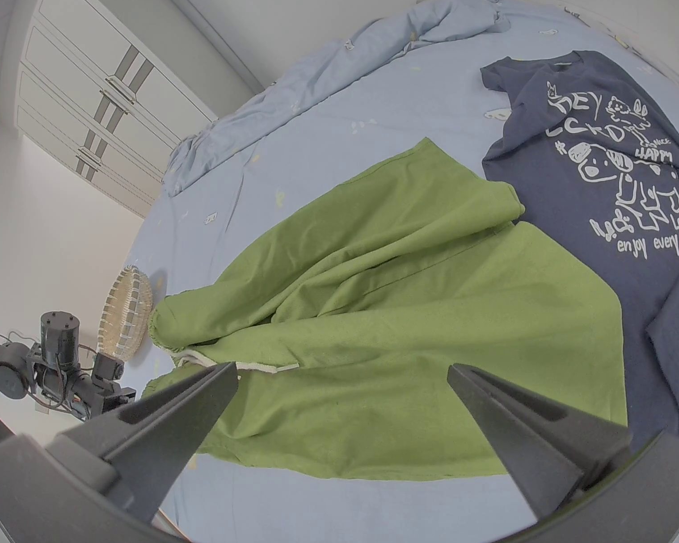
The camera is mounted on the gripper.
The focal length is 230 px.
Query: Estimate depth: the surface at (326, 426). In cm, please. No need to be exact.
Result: 19 cm
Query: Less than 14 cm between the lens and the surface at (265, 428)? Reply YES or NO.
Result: NO
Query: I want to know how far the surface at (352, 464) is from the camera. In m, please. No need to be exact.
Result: 0.16 m
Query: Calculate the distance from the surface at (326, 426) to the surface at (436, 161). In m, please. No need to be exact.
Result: 0.31 m
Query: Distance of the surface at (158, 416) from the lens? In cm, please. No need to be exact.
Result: 5 cm
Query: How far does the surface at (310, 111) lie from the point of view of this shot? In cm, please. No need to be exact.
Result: 51 cm
